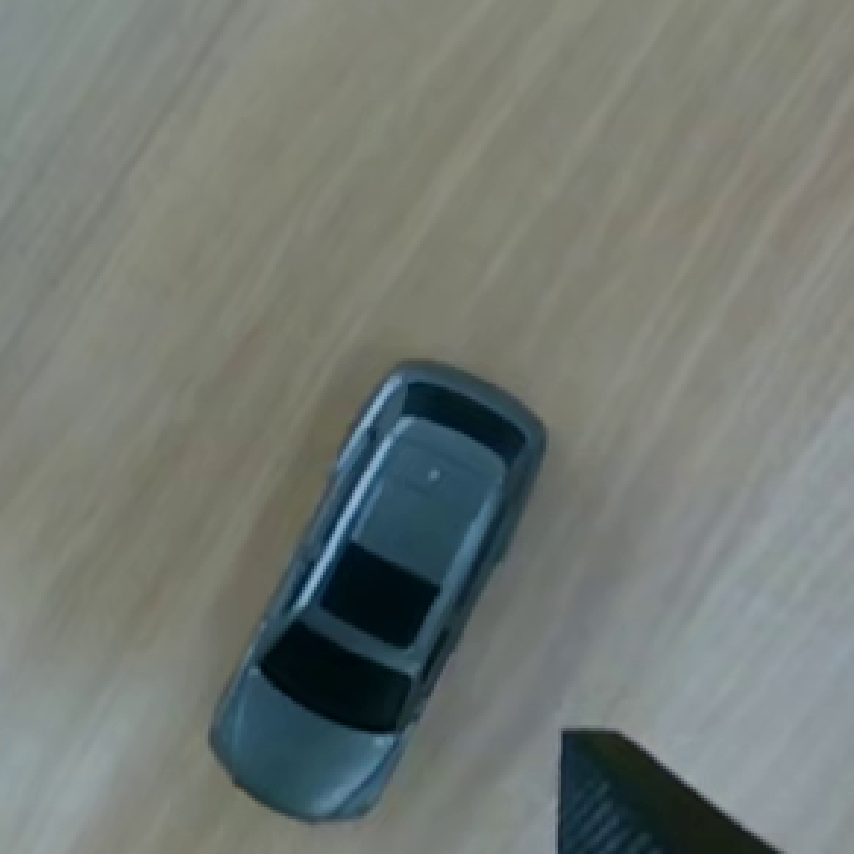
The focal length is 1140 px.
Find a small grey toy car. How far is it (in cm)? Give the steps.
Pixel: (380, 591)
Opposite edges: (274, 808), (481, 380)
Size in the image = sqrt((481 - 274)**2 + (808 - 380)**2) = 475 px
Real size ~ 6.8 cm
Distance from the camera = focal length * real size / size in the image = 1140 * 6.8 / 475 = 16.3 cm
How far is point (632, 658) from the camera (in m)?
0.176
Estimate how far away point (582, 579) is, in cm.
17.4
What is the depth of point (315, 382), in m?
0.170
